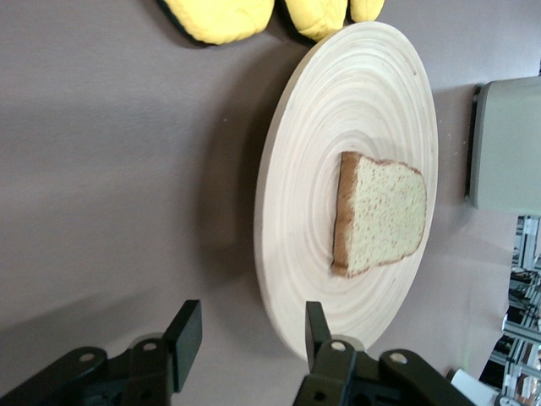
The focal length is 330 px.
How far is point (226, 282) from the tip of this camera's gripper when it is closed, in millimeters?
80

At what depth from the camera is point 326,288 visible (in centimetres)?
30.5

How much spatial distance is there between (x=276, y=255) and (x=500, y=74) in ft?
2.559

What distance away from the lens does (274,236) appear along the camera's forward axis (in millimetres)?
226

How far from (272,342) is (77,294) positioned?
0.568 ft

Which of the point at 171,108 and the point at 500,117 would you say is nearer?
the point at 171,108

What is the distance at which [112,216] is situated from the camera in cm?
17.6

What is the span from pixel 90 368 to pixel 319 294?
22.0cm

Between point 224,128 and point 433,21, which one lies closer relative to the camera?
point 224,128

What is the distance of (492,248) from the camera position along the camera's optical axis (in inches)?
36.14

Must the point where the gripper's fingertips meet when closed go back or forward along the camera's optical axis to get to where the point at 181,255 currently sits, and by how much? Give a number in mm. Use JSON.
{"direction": "forward", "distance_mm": 45}

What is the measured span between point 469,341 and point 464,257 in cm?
30.5

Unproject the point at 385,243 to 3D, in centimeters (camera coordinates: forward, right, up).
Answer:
(34.5, 11.9, -3.9)

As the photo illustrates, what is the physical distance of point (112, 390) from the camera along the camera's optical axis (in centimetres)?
10.4

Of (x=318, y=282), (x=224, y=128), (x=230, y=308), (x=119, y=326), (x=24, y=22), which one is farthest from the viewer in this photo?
(x=318, y=282)

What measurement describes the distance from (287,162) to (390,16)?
250mm

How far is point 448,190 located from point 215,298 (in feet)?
1.643

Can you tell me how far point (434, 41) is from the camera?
17.71 inches

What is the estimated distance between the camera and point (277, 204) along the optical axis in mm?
228

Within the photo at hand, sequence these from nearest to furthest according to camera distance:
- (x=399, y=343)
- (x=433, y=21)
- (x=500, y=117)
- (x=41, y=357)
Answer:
(x=41, y=357)
(x=433, y=21)
(x=399, y=343)
(x=500, y=117)

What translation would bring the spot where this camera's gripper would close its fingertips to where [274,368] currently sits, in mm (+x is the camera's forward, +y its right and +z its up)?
(130, 11, -84)

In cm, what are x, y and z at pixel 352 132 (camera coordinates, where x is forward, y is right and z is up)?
(31.2, 7.6, 7.1)

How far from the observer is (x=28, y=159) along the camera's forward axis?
0.480 ft

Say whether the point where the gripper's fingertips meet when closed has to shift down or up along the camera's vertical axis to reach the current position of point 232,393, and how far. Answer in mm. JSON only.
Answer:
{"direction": "down", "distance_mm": 87}

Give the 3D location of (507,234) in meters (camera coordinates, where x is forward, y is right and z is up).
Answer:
(1.049, 0.758, -0.091)

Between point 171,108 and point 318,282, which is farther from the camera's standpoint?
point 318,282

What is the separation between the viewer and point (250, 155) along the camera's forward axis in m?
0.242
